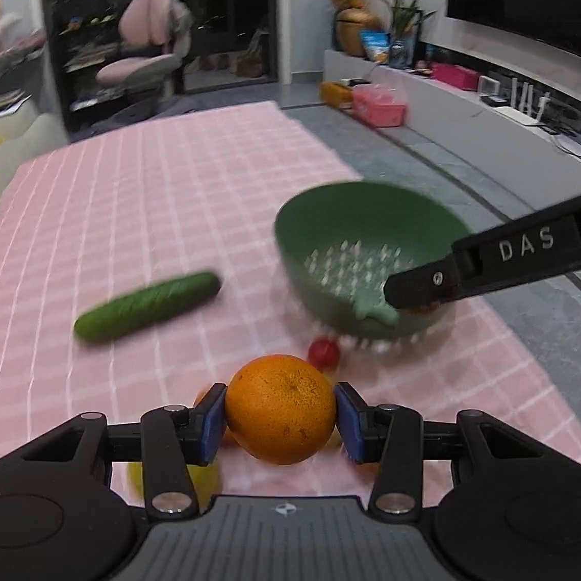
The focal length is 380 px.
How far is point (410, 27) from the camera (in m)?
1.781
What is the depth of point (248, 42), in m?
3.361
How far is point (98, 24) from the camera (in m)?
1.696
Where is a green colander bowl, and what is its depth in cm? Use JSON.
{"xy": [344, 235], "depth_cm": 43.8}
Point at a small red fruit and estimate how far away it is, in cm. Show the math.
Location: (324, 351)
Edges: (307, 353), (340, 353)
Size in the image = 340 - 307 = 33 px
Physical size ≈ 2.8 cm
Distance = focal length · physical size / size in the image = 380 · 2.8 / 33 = 32.2 cm
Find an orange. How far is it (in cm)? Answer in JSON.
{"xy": [281, 408], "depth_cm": 12.5}
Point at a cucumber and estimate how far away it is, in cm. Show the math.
Location: (145, 307)
Edges: (140, 288), (154, 324)
Size in the image = √((154 - 140)² + (324 - 288)²) = 39 px
Physical size ≈ 3.7 cm
Distance = focal length · physical size / size in the image = 380 · 3.7 / 39 = 36.1 cm
